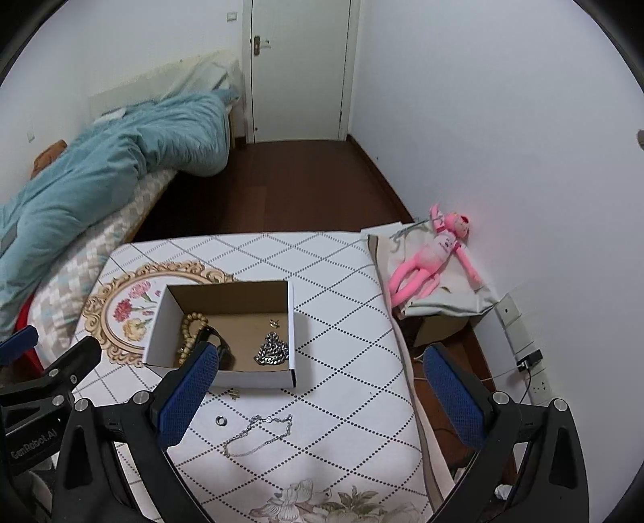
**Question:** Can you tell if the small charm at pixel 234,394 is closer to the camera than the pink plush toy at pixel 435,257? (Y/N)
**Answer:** Y

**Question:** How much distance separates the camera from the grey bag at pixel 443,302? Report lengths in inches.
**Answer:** Approx. 24.9 inches

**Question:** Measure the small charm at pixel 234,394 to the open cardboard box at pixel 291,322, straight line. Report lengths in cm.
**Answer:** Approx. 12.2 centimeters

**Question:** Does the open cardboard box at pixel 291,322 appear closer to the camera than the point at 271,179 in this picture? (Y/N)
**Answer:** Y

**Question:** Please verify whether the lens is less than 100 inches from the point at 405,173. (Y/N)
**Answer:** Y

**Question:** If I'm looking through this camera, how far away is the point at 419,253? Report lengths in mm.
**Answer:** Approx. 793 millimeters

